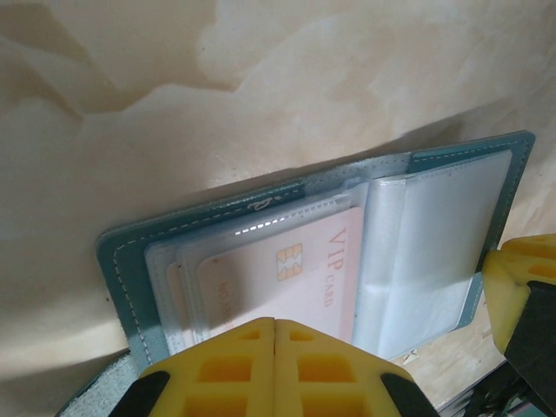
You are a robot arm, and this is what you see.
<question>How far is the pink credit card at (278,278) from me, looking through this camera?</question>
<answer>0.104 m</answer>
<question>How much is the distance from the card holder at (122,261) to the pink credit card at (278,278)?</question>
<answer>0.044 m</answer>
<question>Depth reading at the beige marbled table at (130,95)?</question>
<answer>0.072 m</answer>
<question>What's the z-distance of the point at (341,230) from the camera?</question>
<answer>0.109 m</answer>
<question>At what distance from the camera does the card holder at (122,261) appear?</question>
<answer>0.084 m</answer>
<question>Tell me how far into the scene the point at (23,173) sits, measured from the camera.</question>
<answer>0.068 m</answer>
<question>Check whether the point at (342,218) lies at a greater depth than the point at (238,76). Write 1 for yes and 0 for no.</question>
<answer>1</answer>
